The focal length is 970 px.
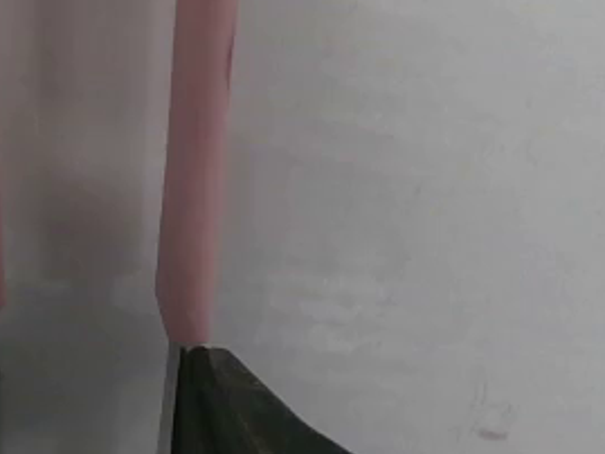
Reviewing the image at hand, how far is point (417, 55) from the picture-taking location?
15.7 centimetres

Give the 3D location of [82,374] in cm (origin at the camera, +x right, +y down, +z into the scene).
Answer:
(-3.5, 2.4, 15.2)

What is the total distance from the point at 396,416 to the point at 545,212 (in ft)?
0.140

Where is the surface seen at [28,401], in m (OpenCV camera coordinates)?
(-0.044, 0.028, 0.150)

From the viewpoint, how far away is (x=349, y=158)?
0.158 m

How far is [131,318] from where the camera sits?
151mm

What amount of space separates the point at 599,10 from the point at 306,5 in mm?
49

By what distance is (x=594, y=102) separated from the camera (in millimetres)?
171

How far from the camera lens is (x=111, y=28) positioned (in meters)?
0.138

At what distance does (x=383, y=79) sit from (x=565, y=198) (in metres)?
0.040

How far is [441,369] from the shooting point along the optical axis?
0.176m

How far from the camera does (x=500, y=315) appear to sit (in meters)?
0.177

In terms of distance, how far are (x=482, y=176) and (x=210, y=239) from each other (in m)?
0.047

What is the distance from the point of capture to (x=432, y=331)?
0.567ft

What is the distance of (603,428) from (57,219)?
0.362 feet

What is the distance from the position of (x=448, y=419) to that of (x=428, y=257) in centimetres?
3.1

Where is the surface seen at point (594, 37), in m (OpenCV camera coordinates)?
(0.045, -0.030, 0.168)

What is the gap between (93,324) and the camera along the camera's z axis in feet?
0.491
